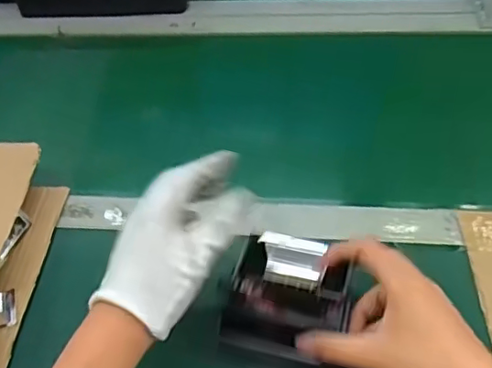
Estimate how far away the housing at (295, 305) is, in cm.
43.5
